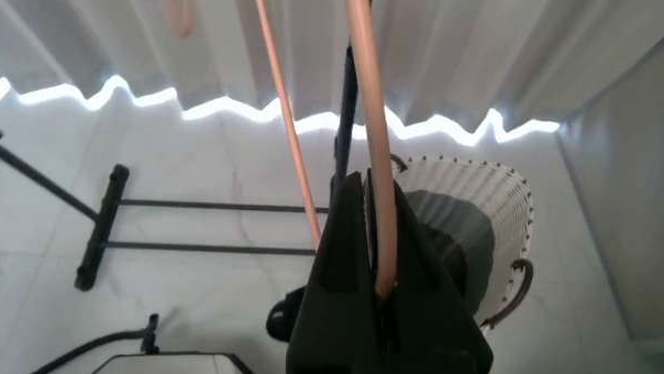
Operator: For this image, determine the depth of the spot at x=565, y=283. Reply in plain English.
Robot: Maybe 1.11 m.
Operator: I need the depth offset of the spot at x=173, y=96 relative to the spot at x=150, y=199, please. Reply in plain English.
Robot: It's 0.18 m farther away.
Operator: How much distance lies between the spot at x=173, y=96 and the spot at x=502, y=132, point to point? Reply in plain English.
Robot: 1.27 m or so.
Operator: camera to the spot at x=201, y=145 distance pls
Reply in plain English.
Robot: The camera is 1.26 m from the spot at x=201, y=145.
Operator: What distance is the spot at x=431, y=117 from the camera at? Reply in plain English.
Robot: Estimated at 1.35 m.
Operator: the spot at x=502, y=132 further than 0.6 m from cam
Robot: yes
